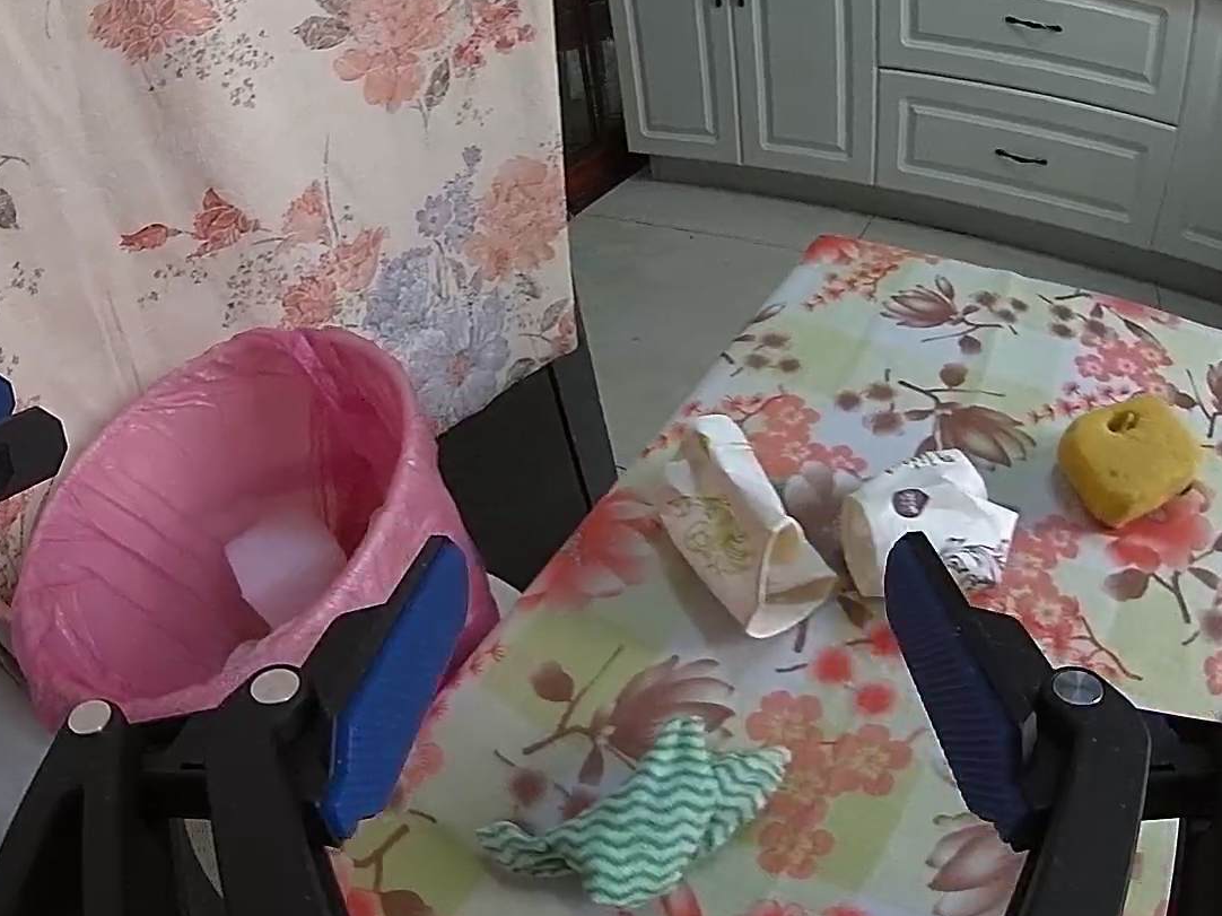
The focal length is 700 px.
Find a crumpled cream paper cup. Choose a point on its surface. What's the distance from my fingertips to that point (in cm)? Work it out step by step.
Where the fingertips would meet: pixel (682, 564), depth: about 12.9 cm
Crumpled cream paper cup: pixel (741, 541), depth: about 26.5 cm
Forward = object depth - fingertip depth = 26.5 - 12.9 = 13.6 cm
Right of the fingertips: about 2.4 cm
Down from the fingertips: about 2.9 cm
Distance = sqrt(forward^2 + right^2 + down^2) = sqrt(13.6^2 + 2.4^2 + 2.9^2) = 14.1 cm
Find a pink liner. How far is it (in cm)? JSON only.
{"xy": [221, 518], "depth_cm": 37.1}
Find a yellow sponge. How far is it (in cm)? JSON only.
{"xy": [1131, 462], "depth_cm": 27.1}
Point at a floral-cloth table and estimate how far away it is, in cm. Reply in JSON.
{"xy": [1181, 643], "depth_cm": 22.5}
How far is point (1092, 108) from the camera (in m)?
1.284
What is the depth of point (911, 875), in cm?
18.2
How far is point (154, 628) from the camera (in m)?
0.305
